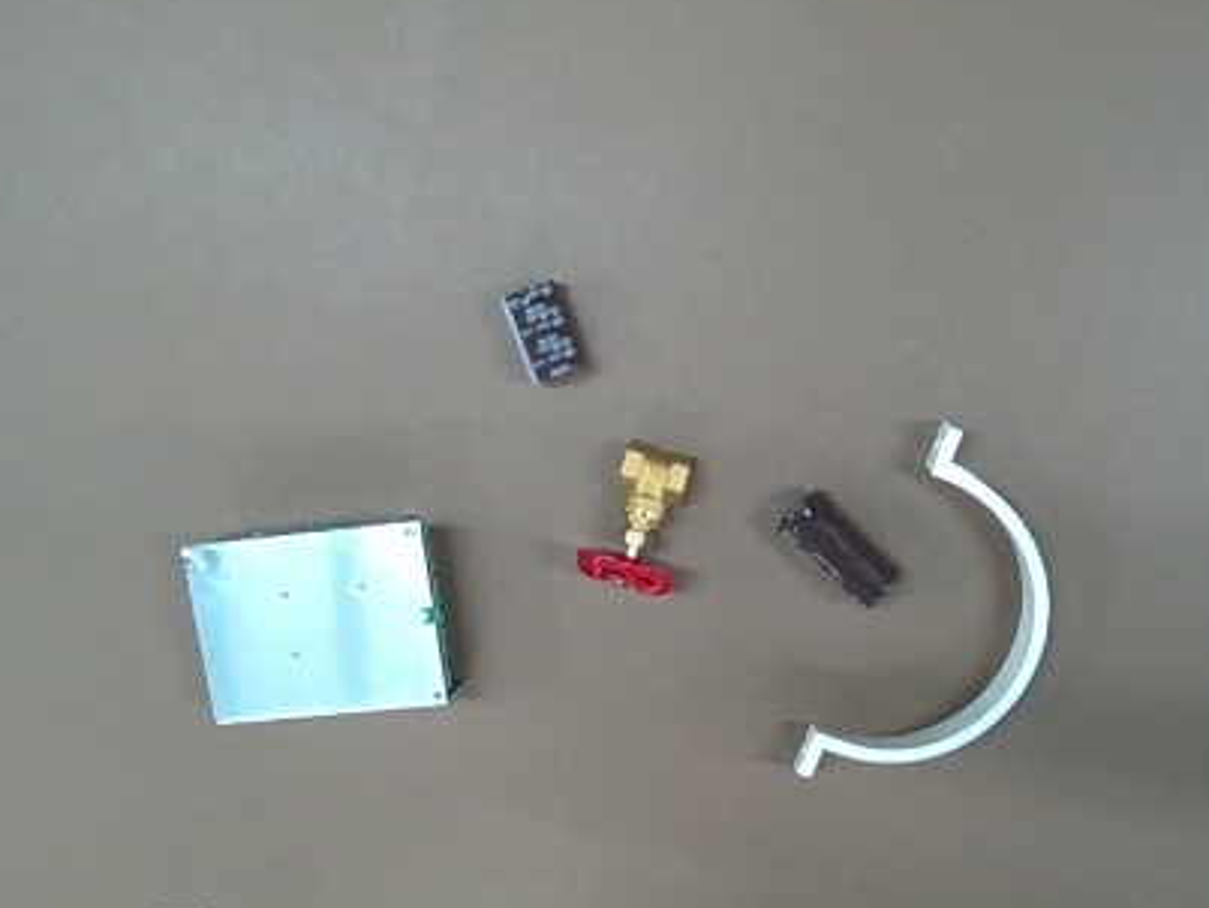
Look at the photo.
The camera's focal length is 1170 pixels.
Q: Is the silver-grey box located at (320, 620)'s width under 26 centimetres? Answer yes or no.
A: Yes.
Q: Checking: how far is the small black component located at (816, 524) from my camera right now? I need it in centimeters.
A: 59.5
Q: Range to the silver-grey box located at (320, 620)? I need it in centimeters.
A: 61.1
